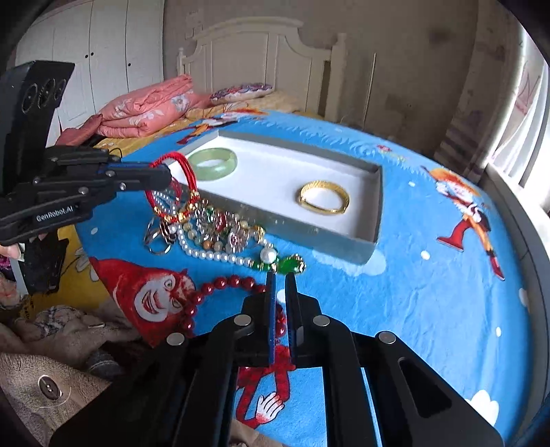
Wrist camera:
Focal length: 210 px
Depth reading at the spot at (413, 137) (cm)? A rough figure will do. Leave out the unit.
92
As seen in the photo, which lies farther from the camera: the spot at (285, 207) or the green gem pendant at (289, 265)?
spot at (285, 207)
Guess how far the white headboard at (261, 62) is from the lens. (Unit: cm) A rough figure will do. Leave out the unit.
110
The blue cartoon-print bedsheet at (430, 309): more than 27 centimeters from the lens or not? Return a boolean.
False
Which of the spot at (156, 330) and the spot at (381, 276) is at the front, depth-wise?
spot at (156, 330)
